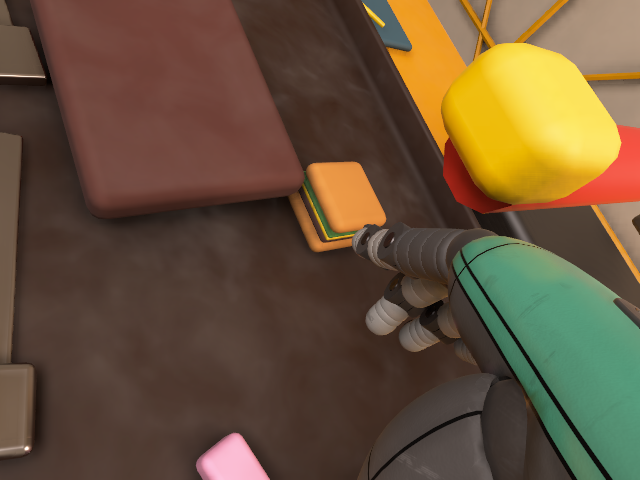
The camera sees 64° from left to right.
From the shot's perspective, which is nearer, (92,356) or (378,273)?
(92,356)

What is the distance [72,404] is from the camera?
207 millimetres

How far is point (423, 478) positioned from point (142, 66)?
255mm

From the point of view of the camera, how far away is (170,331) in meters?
0.243

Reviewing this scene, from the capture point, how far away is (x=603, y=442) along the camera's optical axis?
0.073m

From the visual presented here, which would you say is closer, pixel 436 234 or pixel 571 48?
pixel 436 234

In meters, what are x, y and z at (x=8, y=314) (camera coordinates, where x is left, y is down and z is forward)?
(0.125, 0.030, 0.206)

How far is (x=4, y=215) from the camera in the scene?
0.224 m

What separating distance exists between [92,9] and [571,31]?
1.329m

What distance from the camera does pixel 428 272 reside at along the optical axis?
157mm

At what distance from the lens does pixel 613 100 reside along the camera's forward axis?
1229 millimetres

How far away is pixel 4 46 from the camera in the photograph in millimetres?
259

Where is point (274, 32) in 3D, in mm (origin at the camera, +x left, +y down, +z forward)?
(36, -165, 407)

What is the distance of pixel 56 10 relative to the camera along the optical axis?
0.872 ft

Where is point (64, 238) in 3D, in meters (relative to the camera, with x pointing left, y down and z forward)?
(0.118, -0.001, 0.237)

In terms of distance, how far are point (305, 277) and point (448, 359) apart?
0.113m

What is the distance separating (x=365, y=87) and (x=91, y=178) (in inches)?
10.64

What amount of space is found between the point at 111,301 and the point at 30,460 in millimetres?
71

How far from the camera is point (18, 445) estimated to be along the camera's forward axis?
0.601 feet

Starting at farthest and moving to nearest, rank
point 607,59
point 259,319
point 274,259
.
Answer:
point 607,59
point 274,259
point 259,319

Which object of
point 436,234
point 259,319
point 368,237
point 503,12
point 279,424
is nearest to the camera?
point 436,234

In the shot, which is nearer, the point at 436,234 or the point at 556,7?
the point at 436,234

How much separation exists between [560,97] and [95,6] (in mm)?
250
